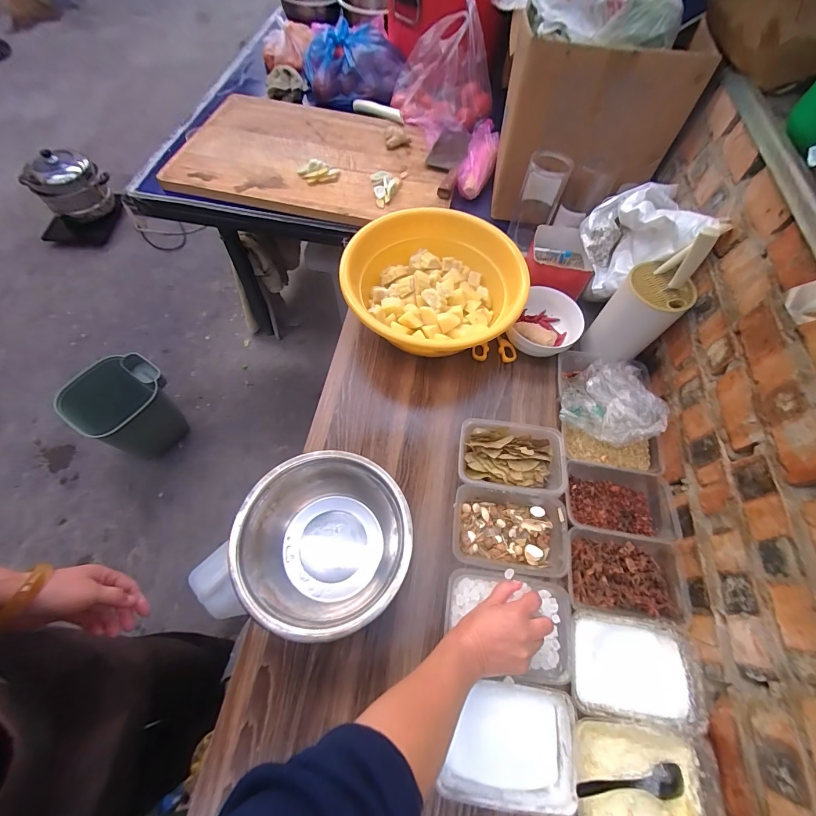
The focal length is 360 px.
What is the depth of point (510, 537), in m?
0.546
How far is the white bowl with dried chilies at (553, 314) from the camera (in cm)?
73.4
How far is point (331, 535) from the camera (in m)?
0.474
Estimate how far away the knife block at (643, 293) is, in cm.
62.7
